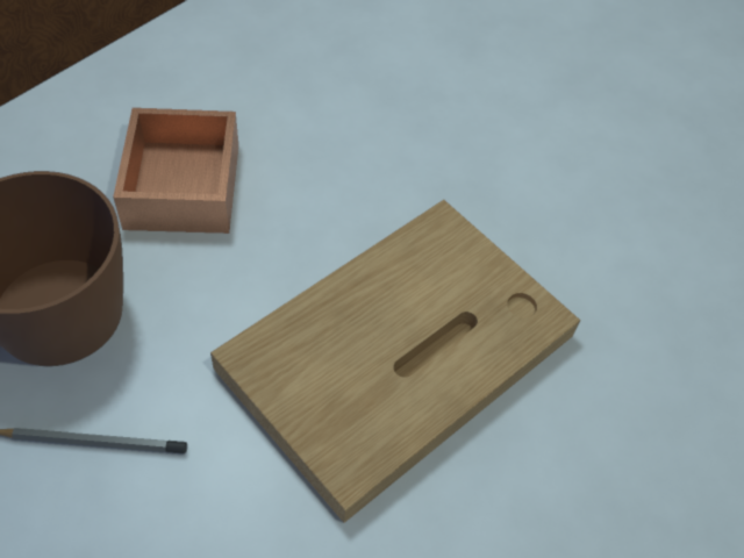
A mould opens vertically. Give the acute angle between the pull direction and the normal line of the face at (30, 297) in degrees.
About 0 degrees
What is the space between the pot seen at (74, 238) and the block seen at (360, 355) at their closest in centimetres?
About 7.1 centimetres
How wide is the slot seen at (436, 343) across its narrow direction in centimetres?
About 1.5 centimetres
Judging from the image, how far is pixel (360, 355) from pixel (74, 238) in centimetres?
About 22.4 centimetres
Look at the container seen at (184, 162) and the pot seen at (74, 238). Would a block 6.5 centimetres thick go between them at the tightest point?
Nope
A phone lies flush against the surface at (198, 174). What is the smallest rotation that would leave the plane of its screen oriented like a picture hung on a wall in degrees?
About 90 degrees
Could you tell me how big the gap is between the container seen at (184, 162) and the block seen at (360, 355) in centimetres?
About 9.0 centimetres
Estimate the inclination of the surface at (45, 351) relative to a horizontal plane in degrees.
About 80 degrees
